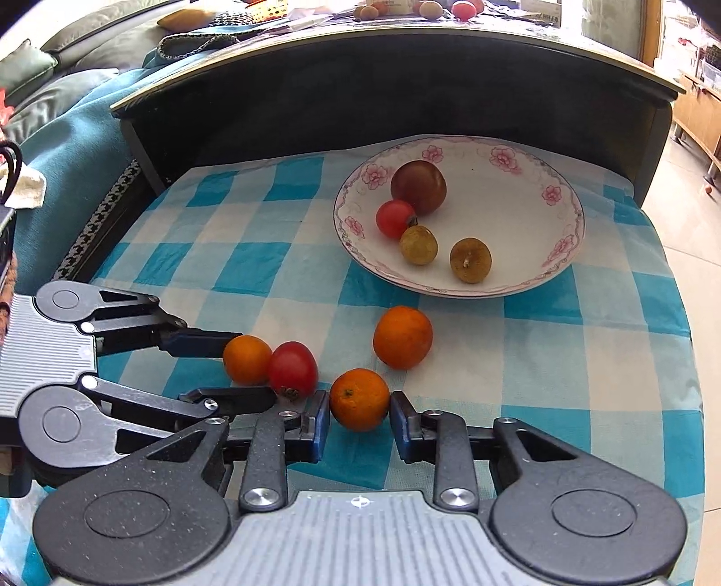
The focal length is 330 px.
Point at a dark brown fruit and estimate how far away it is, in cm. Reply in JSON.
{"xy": [419, 184], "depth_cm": 22.5}
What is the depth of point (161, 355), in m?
0.228
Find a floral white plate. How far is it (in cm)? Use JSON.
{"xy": [507, 200], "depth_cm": 24.1}
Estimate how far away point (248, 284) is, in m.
0.253
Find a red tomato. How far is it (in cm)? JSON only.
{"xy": [291, 369], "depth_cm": 17.9}
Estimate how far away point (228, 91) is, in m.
0.270
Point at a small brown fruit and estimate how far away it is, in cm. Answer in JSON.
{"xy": [469, 253], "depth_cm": 19.5}
